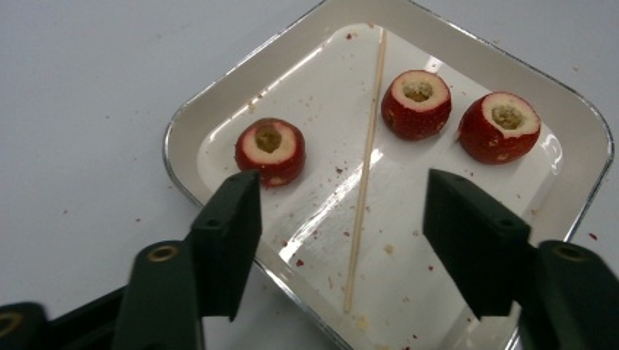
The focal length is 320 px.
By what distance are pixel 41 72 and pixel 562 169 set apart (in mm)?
266

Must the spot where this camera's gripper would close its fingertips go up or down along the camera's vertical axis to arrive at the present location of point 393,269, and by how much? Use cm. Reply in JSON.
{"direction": "down", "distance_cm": 2.9}

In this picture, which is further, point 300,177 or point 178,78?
point 178,78

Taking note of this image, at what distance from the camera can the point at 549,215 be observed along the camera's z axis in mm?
132

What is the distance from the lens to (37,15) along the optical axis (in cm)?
18.8

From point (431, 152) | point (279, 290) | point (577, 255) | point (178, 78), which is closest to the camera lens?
point (577, 255)

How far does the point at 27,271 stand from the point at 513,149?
20.2 centimetres

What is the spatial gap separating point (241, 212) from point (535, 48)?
198 mm

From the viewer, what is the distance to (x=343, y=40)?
0.178 metres

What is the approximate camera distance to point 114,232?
0.132 m

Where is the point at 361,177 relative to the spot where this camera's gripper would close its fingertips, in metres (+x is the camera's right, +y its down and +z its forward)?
(0.013, -0.007, 0.027)

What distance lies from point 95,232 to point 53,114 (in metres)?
0.072

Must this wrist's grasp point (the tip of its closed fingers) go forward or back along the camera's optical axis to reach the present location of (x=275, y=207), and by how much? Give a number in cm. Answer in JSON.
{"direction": "forward", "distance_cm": 2.1}

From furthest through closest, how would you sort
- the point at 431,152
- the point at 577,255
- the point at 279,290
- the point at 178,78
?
the point at 178,78
the point at 431,152
the point at 279,290
the point at 577,255

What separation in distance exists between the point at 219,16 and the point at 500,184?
0.177 metres

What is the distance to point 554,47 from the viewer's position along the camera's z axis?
0.182m

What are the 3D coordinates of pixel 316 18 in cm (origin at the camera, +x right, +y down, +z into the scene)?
(0.3, -8.3, 16.6)

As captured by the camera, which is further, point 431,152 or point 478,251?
point 431,152

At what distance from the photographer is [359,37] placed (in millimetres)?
179

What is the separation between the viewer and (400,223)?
132mm

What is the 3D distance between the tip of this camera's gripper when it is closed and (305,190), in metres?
0.027

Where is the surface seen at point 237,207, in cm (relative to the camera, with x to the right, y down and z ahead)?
(-1.7, 0.8, 7.3)

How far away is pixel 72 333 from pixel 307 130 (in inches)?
4.52

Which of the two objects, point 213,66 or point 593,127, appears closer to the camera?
point 593,127

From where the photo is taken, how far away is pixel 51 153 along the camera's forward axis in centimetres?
14.8

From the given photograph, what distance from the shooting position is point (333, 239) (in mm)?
128

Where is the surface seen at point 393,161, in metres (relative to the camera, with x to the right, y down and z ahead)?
(0.038, -0.006, 0.144)
